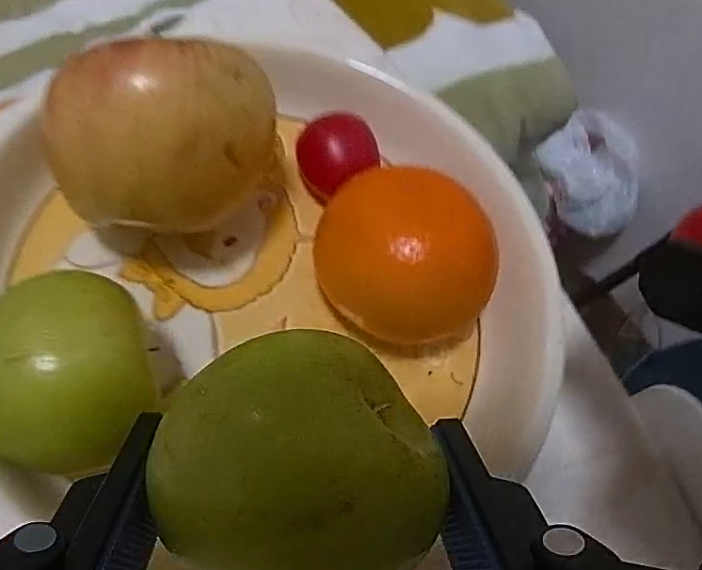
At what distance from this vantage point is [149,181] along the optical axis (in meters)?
0.144

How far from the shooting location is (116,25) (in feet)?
1.601

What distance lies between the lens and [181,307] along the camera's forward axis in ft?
0.595

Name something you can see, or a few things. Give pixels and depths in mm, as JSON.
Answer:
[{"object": "small cherry tomato", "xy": [337, 152], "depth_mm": 196}, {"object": "smaller green apple", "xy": [53, 373], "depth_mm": 118}, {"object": "yellow-red apple", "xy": [161, 134], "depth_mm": 140}, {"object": "plate", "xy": [533, 308], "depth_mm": 183}, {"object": "large green apple", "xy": [297, 467], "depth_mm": 78}]

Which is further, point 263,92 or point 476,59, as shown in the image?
point 476,59

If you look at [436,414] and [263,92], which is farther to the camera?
[436,414]

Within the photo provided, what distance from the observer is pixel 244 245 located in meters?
0.197

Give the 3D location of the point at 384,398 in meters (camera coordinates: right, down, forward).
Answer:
(0.006, 0.019, 0.095)

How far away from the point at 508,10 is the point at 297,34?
0.976 ft

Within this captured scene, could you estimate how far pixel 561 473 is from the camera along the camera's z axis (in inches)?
7.33

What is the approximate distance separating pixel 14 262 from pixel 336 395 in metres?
0.140

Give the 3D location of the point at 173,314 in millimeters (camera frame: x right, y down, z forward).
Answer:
(-57, 9, 180)

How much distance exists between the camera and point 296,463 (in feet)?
0.255

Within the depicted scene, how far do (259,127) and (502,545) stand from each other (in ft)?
0.413

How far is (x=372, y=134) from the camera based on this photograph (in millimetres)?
205

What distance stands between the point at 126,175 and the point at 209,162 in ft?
0.073

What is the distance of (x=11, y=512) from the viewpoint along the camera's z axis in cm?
11.6

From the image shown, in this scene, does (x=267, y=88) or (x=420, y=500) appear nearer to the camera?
(x=420, y=500)
